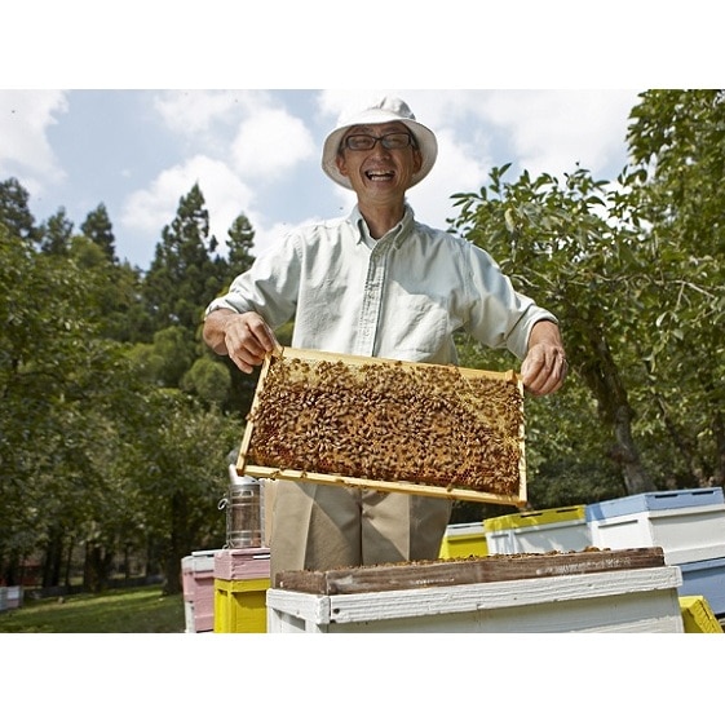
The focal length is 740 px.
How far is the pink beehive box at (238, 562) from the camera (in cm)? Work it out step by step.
Opposite edges: (213, 564), (270, 563)
Real size ≈ 25.2 cm
Apparent size = √((270 − 213)² + (564 − 563)²) = 57 px
Distance from the camera = focal length × real size ÷ apparent size = 740 × 25.2 ÷ 57 = 327.2 cm
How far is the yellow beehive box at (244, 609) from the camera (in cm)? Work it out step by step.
Opposite edges: (213, 605), (266, 605)
Real size ≈ 23.2 cm
Apparent size = 266 − 213 = 53 px
Distance from the camera = focal length × real size ÷ apparent size = 740 × 23.2 ÷ 53 = 323.9 cm
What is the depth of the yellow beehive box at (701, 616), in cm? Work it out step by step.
Opposite edges: (684, 630), (724, 630)
Real size ≈ 9.6 cm
Apparent size = 724 − 684 = 40 px
Distance from the camera = focal length × real size ÷ apparent size = 740 × 9.6 ÷ 40 = 177.6 cm
